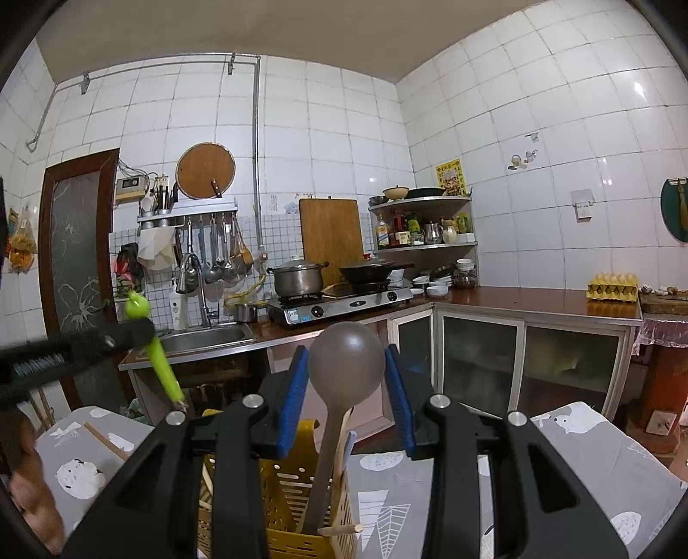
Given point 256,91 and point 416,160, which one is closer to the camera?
point 256,91

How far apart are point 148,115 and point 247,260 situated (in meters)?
1.24

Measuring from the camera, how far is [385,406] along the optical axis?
1.34 metres

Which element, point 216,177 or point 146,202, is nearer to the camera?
point 146,202

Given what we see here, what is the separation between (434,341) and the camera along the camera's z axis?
141.4cm

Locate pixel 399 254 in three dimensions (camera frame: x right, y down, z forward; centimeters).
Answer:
(40.5, -20.7, 193.1)

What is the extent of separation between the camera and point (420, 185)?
82.35 inches

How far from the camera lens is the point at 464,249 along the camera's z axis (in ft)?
5.86

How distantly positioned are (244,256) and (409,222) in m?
1.14

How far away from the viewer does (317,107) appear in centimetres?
167.9

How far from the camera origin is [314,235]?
5.464 ft

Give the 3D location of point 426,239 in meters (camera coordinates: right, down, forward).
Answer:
(0.561, -0.295, 1.747)

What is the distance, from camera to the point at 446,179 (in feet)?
6.07

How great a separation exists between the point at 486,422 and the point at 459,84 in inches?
90.05

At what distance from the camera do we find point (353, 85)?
1830 millimetres

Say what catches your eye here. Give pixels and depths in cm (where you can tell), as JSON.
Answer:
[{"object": "loose chopstick", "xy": [105, 441]}, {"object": "grey-brown spoon", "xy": [346, 357], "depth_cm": 11.7}, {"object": "grey patterned cloth", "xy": [602, 473]}, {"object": "basket", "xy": [280, 495], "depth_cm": 18.2}, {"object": "fork", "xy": [164, 370], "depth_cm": 14.4}]

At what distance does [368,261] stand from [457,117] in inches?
53.40

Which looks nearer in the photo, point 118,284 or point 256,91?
point 118,284
